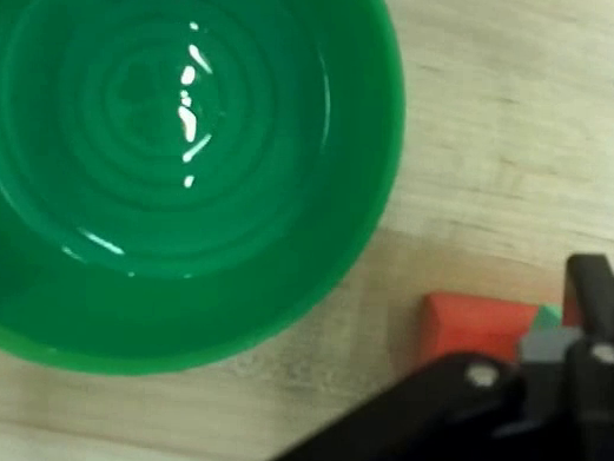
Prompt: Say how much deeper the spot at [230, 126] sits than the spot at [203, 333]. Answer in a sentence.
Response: With the spot at [203, 333] set to zero depth, the spot at [230, 126] sits at 1.2 inches.

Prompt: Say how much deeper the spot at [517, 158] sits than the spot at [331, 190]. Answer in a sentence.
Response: With the spot at [331, 190] set to zero depth, the spot at [517, 158] sits at 1.3 inches.

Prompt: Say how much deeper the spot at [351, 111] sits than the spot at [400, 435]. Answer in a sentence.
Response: With the spot at [400, 435] set to zero depth, the spot at [351, 111] sits at 4.1 inches.

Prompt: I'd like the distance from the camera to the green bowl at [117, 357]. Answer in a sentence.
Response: From where the picture was taken, the green bowl at [117, 357] is about 8.1 inches away.

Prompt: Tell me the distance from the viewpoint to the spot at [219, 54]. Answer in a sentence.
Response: The image puts the spot at [219, 54] at a depth of 9.3 inches.

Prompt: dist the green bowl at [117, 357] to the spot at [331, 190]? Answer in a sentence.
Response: A straight line from the green bowl at [117, 357] to the spot at [331, 190] would be 2.5 inches long.

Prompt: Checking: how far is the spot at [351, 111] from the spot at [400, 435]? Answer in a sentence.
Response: The real-world distance between the spot at [351, 111] and the spot at [400, 435] is approximately 4.7 inches.

